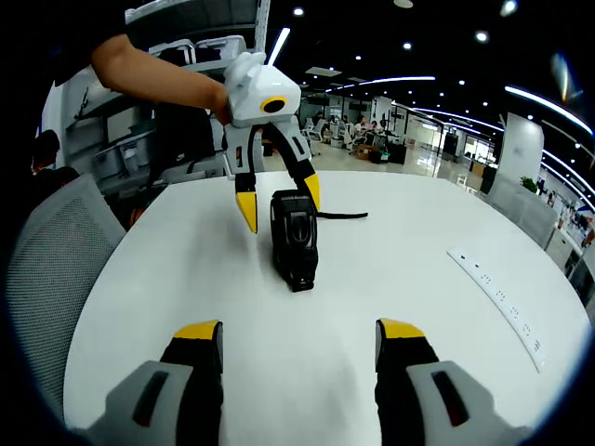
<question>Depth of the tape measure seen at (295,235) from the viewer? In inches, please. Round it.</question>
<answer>It's about 8 in away.</answer>
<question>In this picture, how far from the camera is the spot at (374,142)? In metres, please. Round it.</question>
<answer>4.32 m, roughly.</answer>
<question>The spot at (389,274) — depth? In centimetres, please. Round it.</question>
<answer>Maybe 23 cm.</answer>
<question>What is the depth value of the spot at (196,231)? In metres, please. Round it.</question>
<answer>Roughly 0.29 m.</answer>
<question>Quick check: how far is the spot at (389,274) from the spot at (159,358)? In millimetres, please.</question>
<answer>They're about 279 mm apart.</answer>
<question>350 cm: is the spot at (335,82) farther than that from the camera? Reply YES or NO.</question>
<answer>YES.</answer>
